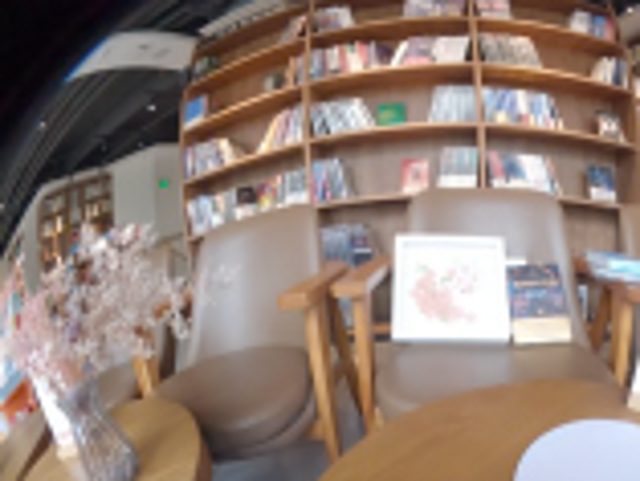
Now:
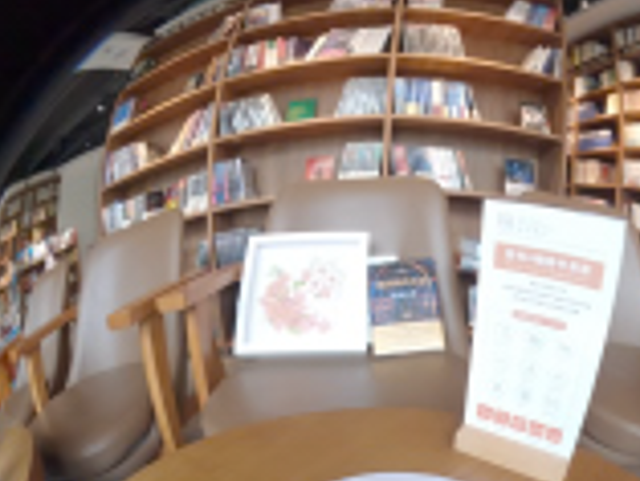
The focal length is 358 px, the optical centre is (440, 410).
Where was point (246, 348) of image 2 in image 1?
[402, 334]
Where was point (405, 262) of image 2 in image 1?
[534, 266]
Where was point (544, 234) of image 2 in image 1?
out of view
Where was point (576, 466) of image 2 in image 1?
out of view
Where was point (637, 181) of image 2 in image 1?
out of view
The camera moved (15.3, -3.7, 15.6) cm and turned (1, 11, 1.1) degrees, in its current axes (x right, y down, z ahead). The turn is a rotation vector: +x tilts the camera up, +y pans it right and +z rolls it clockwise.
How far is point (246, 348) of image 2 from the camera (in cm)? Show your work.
In image 1: (402, 334)
Lens distortion: too large to triangulate
Estimated depth: about 67.8 cm
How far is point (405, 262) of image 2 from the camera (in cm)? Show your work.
In image 1: (534, 266)
Lens distortion: too large to triangulate
Estimated depth: about 76.6 cm
